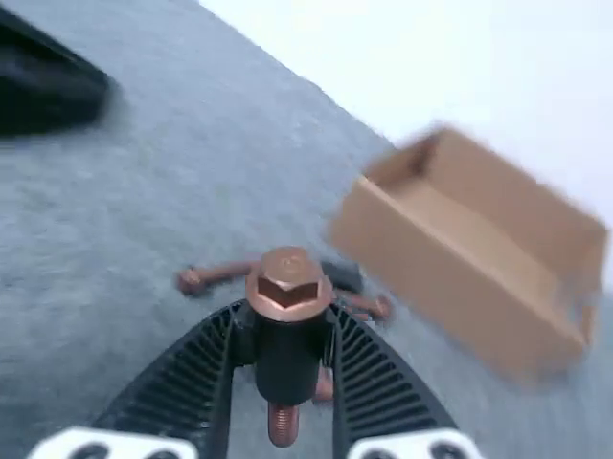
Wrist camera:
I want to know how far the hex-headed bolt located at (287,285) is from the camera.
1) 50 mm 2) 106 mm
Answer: 2) 106 mm
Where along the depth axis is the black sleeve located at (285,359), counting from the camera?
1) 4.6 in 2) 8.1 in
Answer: 1) 4.6 in
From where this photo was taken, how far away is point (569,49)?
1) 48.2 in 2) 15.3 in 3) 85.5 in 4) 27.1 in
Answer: 2) 15.3 in
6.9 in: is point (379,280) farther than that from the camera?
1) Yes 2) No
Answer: 1) Yes
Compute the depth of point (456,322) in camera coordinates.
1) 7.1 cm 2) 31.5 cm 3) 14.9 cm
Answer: 2) 31.5 cm
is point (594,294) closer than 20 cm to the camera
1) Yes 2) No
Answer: 2) No
